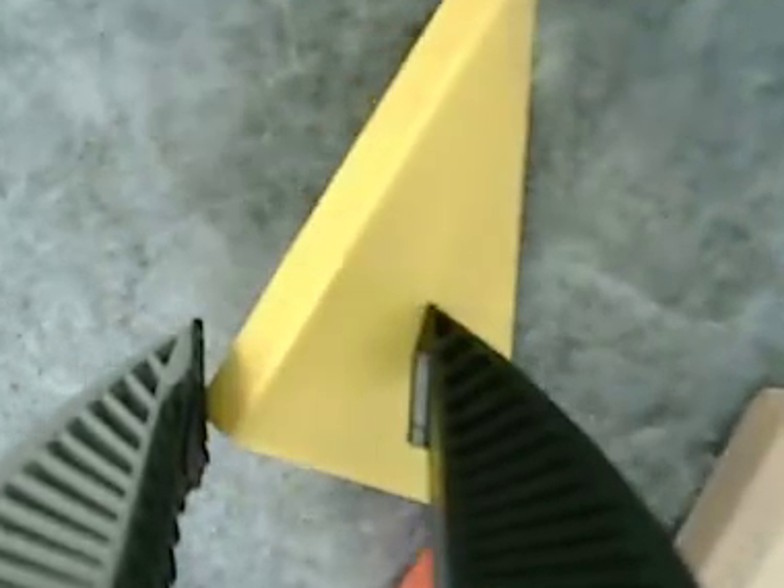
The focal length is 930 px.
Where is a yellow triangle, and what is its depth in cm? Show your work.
Location: (413, 225)
Edges: (307, 465), (530, 53)
Size in pixels = √((530 − 307)² + (465 − 53)²) = 468 px
Actual size ≈ 6.0 cm
Distance = focal length × actual size / size in pixels = 930 × 6.0 / 468 = 11.9 cm
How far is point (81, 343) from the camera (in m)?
0.137
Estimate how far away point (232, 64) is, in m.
0.115
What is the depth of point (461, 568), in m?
0.085
